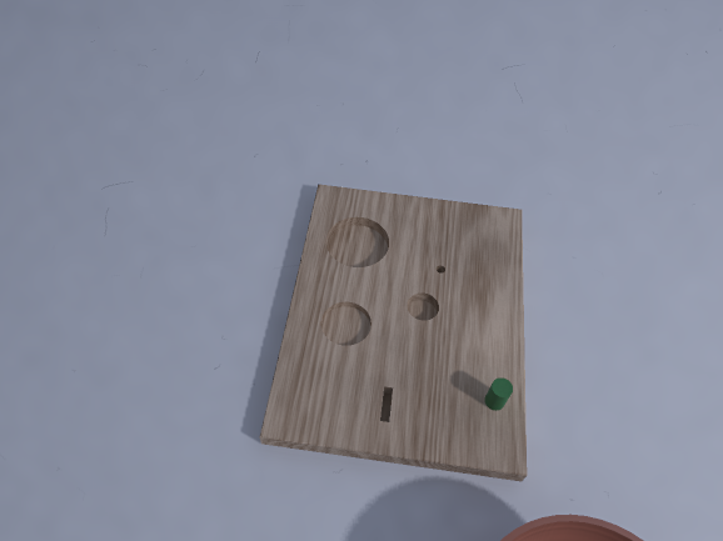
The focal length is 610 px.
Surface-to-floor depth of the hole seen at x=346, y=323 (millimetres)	5
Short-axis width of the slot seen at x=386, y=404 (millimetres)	4
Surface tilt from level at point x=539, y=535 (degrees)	68
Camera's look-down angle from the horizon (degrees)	55
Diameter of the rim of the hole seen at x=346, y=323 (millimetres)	24
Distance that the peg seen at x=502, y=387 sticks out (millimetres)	15
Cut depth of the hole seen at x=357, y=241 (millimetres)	7
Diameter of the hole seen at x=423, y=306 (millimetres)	16
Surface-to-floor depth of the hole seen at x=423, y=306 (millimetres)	7
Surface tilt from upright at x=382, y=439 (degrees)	90
